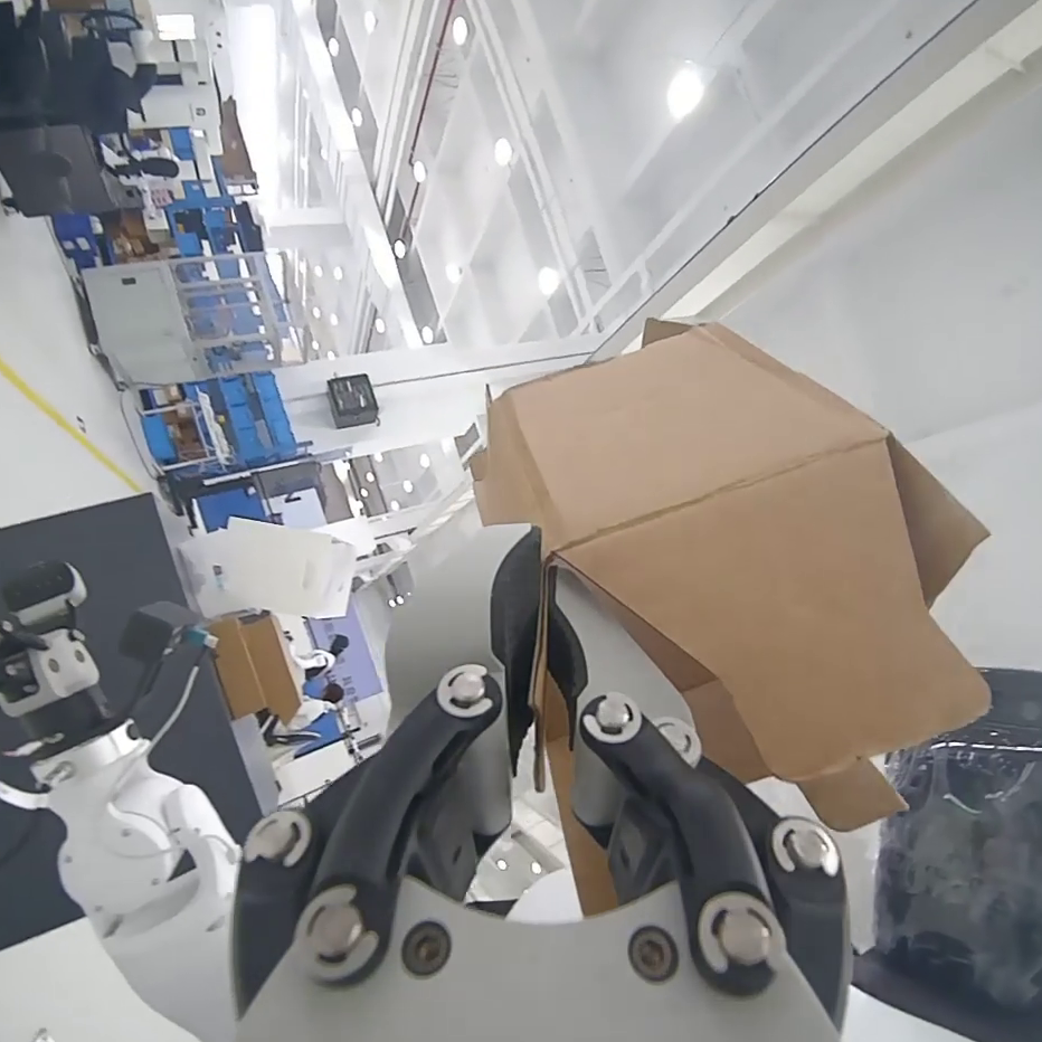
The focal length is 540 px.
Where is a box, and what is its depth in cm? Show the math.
Pixel: (259, 674)
Edge pixels: (240, 616), (272, 714)
Span in pixels = √((272 − 240)² + (714 − 616)²) = 103 px
Actual span ≈ 22.3 cm
Distance = focal length × actual span / span in pixels = 540 × 22.3 / 103 = 116.9 cm
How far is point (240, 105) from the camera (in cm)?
611.6
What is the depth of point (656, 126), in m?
5.015
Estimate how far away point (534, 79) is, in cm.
582.5
